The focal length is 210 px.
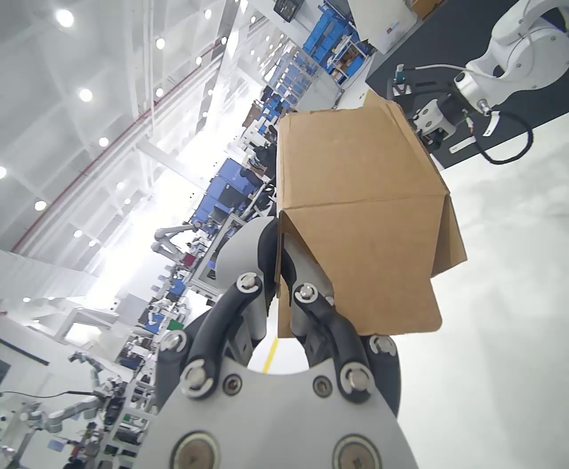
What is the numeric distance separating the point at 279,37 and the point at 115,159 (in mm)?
6803

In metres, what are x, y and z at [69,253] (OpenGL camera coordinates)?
(-6.929, -0.560, -6.676)

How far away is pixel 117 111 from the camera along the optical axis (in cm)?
587.1

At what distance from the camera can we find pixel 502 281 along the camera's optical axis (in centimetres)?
34.4

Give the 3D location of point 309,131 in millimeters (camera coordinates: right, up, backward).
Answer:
(22, 72, -144)

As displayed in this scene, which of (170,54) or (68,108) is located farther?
(170,54)

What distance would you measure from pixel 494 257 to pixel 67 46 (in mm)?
6988

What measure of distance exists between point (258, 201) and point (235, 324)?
11.134 ft

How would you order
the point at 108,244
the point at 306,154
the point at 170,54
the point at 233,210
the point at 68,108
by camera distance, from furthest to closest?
1. the point at 108,244
2. the point at 170,54
3. the point at 68,108
4. the point at 233,210
5. the point at 306,154

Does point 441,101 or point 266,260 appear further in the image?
point 441,101

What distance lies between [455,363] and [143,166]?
9555 millimetres

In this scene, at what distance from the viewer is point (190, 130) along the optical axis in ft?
26.512

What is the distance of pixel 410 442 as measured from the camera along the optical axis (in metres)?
0.330

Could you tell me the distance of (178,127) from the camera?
7.966 meters

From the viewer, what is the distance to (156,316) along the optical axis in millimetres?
6980

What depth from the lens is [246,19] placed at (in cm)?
664.7

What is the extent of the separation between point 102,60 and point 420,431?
300.73 inches

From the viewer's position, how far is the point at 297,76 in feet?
18.254

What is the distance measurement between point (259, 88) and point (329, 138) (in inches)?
383.76

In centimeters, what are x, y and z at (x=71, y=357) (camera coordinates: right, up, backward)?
(-308.1, -181.0, -292.5)

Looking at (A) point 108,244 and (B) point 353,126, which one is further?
(A) point 108,244

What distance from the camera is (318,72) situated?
216.92 inches

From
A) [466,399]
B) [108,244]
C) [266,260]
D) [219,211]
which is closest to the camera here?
[266,260]
